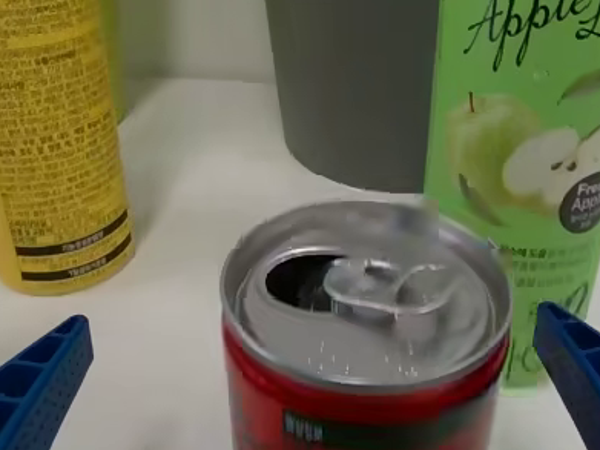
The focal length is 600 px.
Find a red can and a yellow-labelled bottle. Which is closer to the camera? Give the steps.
Red can: at (362, 381), depth: about 8.8 cm
Yellow-labelled bottle: at (31, 108), depth: about 22.6 cm
Depths: 8.8 < 22.6
Closer to the camera: red can
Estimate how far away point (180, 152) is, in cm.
39.3
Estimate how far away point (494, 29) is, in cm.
16.5
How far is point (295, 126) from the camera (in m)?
0.368
